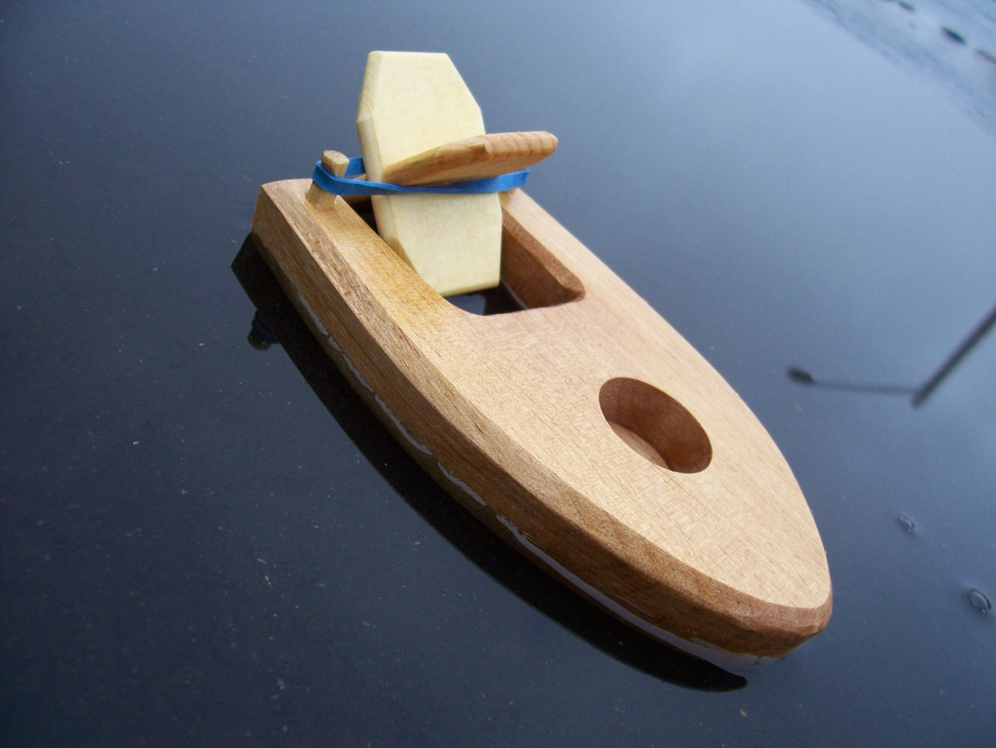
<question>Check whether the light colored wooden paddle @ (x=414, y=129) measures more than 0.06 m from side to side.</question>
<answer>No.</answer>
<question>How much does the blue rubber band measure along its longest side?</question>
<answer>Around 0.054 m long.</answer>
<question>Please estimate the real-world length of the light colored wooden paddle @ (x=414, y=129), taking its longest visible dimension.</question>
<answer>0.066 m or so.</answer>
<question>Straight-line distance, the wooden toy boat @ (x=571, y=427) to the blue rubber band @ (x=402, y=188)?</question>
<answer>About 0.077 m, straight-line.</answer>
